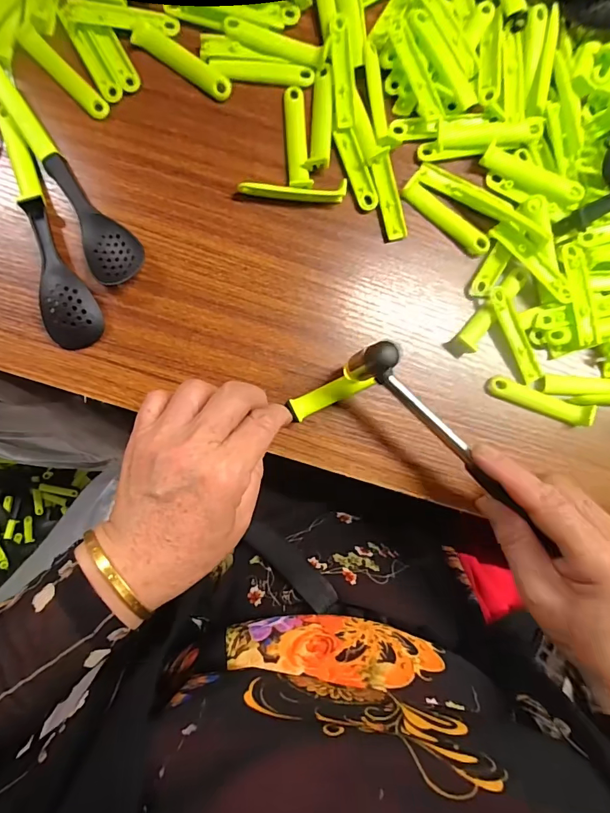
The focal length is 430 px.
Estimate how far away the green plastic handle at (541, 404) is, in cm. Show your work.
Opposite edges: (485, 384), (594, 419)
Physical size ~ 8.6 cm
Size in the image = sqrt((594 - 485)**2 + (419 - 384)**2) = 114 px
Distance = focal length * physical size / size in the image = 430 * 8.6 / 114 = 32.4 cm
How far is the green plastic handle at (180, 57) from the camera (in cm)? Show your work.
Opposite edges: (132, 28), (230, 95)
Physical size ~ 8.5 cm
Size in the image = sqrt((230 - 132)**2 + (95 - 28)**2) = 119 px
Distance = focal length * physical size / size in the image = 430 * 8.5 / 119 = 30.7 cm
